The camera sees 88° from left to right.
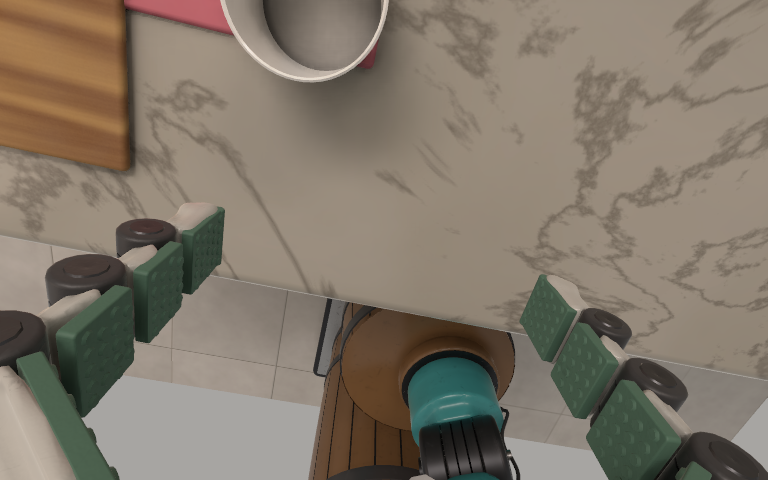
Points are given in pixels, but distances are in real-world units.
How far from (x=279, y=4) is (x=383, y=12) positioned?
126 mm

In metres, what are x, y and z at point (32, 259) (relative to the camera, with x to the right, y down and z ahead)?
(-1.353, 0.075, 1.537)

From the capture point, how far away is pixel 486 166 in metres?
0.403

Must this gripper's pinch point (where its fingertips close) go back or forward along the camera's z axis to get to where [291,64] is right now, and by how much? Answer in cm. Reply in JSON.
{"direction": "forward", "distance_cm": 18.1}

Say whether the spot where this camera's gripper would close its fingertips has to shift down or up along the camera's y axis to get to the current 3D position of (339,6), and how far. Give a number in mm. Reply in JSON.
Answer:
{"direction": "up", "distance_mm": 208}

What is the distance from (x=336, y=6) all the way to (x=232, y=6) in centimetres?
10.0

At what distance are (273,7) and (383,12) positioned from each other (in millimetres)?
129

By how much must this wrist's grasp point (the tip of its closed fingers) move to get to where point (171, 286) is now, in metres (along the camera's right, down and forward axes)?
(-0.057, 0.003, -0.040)

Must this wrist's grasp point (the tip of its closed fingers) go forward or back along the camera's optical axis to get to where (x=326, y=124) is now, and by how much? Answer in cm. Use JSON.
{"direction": "forward", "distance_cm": 23.5}

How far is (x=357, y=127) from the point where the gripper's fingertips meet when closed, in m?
0.266

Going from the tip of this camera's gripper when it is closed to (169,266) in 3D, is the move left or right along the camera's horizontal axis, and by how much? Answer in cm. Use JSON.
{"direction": "left", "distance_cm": 5.6}

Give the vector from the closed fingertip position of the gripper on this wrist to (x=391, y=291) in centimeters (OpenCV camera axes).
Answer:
(1.0, 4.9, 31.4)

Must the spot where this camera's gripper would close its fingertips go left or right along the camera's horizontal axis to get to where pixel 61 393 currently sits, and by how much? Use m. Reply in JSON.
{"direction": "left", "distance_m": 0.050}

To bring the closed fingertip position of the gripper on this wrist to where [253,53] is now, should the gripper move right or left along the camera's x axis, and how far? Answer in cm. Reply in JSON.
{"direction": "left", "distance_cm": 8.8}

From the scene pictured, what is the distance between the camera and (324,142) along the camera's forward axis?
391 millimetres

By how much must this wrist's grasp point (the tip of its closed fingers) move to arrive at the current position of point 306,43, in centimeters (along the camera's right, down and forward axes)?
(-6.7, -18.2, 20.1)

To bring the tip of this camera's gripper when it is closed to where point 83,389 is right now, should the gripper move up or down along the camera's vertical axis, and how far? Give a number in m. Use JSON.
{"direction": "down", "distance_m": 0.020}

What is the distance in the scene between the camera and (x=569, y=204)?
16.54 inches

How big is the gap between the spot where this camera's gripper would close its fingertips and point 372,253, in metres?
0.293

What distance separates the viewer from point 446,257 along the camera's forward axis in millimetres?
445
